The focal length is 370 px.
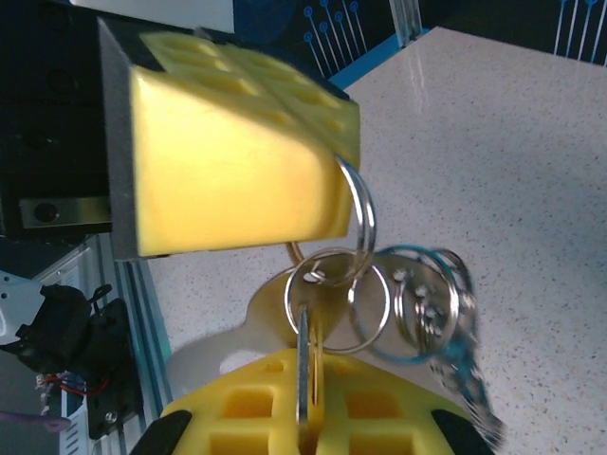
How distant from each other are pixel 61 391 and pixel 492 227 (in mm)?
608

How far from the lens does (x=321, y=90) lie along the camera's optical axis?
0.287 ft

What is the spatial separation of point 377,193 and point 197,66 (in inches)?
18.21

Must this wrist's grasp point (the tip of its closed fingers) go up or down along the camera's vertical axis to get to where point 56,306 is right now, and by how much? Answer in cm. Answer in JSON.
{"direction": "down", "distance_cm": 5.1}

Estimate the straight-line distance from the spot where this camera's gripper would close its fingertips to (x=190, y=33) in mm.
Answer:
100

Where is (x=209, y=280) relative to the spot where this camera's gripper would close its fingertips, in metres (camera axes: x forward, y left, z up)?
(0.447, 0.141, -0.036)

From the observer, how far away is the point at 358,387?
2.81 inches

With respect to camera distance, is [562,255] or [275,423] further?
[562,255]

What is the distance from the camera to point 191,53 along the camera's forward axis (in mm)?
80

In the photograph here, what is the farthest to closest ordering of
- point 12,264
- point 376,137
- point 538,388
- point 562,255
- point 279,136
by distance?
point 12,264 → point 376,137 → point 562,255 → point 538,388 → point 279,136

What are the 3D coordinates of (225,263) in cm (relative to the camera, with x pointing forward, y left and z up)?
(54.8, 11.7, -4.8)

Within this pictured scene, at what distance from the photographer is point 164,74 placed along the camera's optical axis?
6.3cm

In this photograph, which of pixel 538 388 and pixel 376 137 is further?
pixel 376 137

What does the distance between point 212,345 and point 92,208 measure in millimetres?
382

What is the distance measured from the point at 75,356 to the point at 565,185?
60.6cm

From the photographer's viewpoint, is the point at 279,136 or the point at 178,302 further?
the point at 178,302

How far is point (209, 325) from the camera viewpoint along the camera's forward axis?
19.20 inches

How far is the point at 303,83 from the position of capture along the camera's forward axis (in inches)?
3.47

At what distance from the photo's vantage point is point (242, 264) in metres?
0.53

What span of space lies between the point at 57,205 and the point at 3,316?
35.5cm

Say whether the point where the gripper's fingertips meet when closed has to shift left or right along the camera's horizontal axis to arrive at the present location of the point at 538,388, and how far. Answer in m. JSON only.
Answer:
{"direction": "right", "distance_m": 0.198}

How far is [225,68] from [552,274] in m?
0.40

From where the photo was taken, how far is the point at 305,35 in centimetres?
70.9

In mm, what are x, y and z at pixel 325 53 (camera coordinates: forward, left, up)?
(749, -42, 360)

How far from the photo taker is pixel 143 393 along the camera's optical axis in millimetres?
461

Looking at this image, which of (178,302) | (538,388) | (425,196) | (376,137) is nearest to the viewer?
(538,388)

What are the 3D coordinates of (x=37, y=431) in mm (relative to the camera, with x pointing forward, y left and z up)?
(490, 356, -267)
